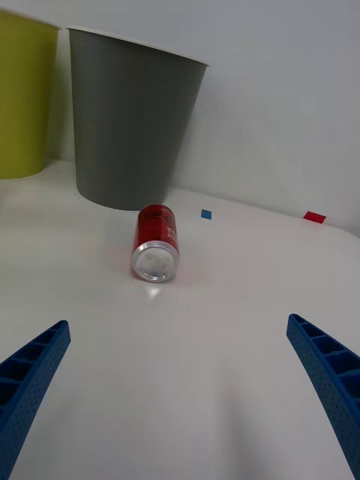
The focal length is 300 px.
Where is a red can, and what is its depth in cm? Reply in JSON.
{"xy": [155, 250], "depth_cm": 30.9}
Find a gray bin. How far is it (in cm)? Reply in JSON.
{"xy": [130, 117], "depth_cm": 39.9}
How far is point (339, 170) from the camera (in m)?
0.584
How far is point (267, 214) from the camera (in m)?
0.609
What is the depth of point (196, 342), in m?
0.270
